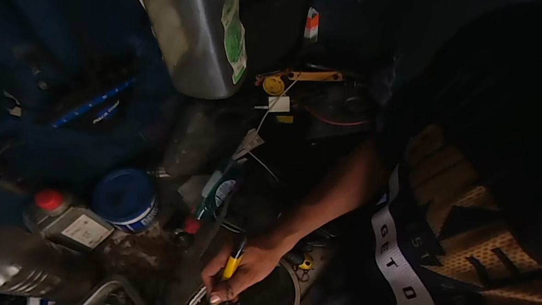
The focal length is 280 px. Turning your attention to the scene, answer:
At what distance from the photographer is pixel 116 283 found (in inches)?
19.85

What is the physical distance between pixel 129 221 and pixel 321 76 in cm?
52.2

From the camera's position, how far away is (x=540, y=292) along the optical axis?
17.6 cm

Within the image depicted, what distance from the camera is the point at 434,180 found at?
0.819 ft

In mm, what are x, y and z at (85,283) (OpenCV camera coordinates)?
(-318, 225, 485)

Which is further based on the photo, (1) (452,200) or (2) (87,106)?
(2) (87,106)

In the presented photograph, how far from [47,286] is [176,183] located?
0.912 ft

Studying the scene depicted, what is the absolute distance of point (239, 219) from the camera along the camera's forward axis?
59.6 centimetres

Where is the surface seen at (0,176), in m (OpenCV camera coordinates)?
(-0.364, 0.032, 0.380)

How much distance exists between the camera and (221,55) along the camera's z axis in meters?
0.196

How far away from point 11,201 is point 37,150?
0.084 m

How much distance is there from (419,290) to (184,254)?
0.433 metres

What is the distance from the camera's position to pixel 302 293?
1.772 ft

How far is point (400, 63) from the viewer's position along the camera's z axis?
0.646 meters

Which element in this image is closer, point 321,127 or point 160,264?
point 160,264

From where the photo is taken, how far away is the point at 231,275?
0.398 meters

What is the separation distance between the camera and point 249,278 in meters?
0.396

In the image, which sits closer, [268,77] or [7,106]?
[7,106]

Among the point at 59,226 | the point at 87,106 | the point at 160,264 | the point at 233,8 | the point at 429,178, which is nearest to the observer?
the point at 233,8

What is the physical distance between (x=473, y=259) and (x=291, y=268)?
0.371 m

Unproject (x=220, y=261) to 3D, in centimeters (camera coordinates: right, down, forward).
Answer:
(-7.2, 15.7, 40.8)

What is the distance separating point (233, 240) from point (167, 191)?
0.179 m

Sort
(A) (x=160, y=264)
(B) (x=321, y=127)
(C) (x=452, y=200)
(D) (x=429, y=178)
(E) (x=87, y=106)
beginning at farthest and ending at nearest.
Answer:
(B) (x=321, y=127), (A) (x=160, y=264), (E) (x=87, y=106), (D) (x=429, y=178), (C) (x=452, y=200)
